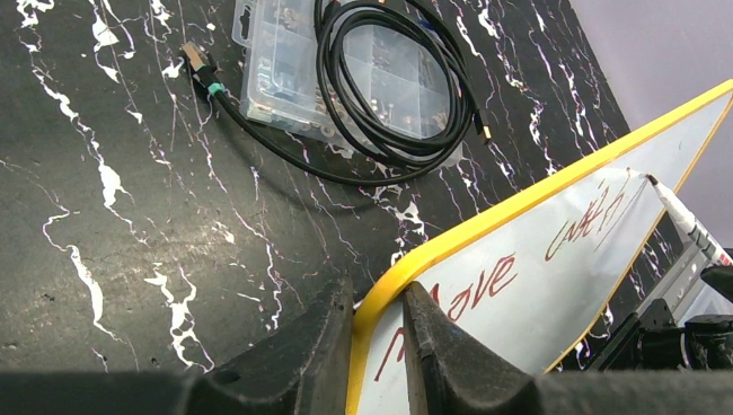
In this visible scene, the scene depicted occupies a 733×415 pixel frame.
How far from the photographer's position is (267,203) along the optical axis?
37.6 cm

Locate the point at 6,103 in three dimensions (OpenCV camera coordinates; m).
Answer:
(-0.218, -0.063, 0.302)

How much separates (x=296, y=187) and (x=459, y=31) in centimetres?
31.2

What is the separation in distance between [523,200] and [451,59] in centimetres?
31.7

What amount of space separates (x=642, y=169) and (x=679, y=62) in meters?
0.57

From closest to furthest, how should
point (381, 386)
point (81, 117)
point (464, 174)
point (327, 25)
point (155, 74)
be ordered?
point (381, 386) < point (81, 117) < point (155, 74) < point (327, 25) < point (464, 174)

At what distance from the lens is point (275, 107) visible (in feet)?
1.21

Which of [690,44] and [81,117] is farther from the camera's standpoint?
[690,44]

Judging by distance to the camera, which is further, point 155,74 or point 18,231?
point 155,74

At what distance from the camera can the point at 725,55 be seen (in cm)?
66.2

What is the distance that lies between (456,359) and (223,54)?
367 millimetres

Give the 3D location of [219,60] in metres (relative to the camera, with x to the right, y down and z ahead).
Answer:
(-0.115, -0.115, 0.390)

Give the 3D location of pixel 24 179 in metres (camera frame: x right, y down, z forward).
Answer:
(-0.203, -0.016, 0.295)

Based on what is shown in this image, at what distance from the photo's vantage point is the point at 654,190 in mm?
299

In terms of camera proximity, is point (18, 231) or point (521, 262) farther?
point (18, 231)

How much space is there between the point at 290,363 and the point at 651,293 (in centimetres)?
70.3

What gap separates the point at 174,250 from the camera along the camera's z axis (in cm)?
32.8

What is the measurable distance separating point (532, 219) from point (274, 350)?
13.0cm

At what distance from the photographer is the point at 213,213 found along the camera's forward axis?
35.1 centimetres

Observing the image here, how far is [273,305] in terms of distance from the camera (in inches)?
13.96

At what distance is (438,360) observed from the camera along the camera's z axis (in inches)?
3.22

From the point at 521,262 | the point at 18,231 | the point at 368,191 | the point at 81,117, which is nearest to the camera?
the point at 521,262

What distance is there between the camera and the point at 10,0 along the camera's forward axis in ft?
1.05
